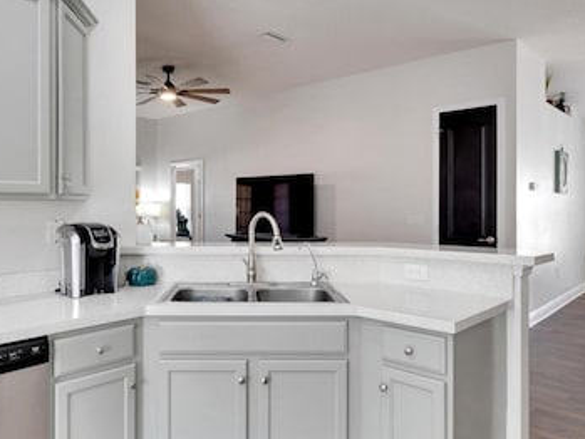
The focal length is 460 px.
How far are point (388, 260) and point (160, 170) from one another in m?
6.26

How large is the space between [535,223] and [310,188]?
99.4 inches

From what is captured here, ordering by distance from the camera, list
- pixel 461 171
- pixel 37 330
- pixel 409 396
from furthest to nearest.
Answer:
pixel 461 171
pixel 409 396
pixel 37 330

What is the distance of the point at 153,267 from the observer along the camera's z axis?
2453mm

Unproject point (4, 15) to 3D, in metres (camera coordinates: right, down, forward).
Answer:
(-1.15, -0.81, 1.71)

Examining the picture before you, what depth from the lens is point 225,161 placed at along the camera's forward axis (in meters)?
7.13

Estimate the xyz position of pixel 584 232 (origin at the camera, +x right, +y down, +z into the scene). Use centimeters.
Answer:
(460, 20, 793)

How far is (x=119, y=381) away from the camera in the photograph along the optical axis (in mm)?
1791

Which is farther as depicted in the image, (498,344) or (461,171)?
(461,171)

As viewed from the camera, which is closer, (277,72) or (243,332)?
(243,332)

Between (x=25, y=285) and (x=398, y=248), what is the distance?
194cm

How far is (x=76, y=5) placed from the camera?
6.76 feet

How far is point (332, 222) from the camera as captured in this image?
5979mm

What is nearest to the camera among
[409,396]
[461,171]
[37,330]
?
[37,330]

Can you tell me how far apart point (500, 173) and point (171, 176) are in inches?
205

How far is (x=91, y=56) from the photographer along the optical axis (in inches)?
91.7

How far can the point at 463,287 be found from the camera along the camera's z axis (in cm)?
236

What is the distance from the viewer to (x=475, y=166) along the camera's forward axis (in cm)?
490

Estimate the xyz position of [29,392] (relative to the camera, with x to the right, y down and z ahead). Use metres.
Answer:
(-0.93, 0.61, 1.51)

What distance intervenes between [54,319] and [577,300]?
736 cm

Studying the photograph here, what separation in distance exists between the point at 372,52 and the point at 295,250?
3.18 m

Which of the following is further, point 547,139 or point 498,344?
point 547,139

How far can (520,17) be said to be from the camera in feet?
13.4
